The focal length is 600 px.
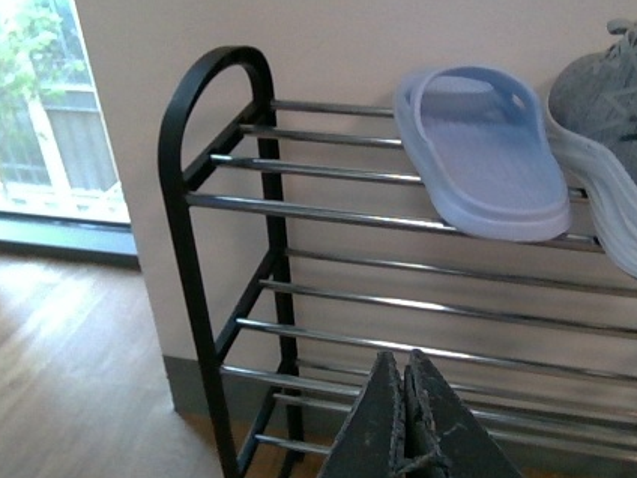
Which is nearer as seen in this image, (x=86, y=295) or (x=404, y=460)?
(x=404, y=460)

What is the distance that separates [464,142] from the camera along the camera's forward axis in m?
0.413

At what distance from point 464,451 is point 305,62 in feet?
1.671

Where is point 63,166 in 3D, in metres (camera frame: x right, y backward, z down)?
(-0.570, -1.373, -0.164)

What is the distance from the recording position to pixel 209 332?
0.490 metres

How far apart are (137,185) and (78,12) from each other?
0.186 meters

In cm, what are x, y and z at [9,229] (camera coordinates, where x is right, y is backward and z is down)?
(-69.6, -138.9, -2.3)

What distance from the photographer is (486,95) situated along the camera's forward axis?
438 mm

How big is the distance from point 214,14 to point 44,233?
0.992 metres

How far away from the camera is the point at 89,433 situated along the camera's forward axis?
35.72 inches

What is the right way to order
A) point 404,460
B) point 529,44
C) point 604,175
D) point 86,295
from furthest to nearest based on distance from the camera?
point 86,295 → point 529,44 → point 604,175 → point 404,460

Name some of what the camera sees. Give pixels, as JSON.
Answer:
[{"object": "shoe rack", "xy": [233, 206]}]

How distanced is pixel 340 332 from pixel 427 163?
378mm

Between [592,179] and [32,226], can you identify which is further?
[32,226]

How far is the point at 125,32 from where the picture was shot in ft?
1.889

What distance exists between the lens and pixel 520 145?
402mm

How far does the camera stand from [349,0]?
0.508 meters

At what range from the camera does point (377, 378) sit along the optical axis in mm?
88
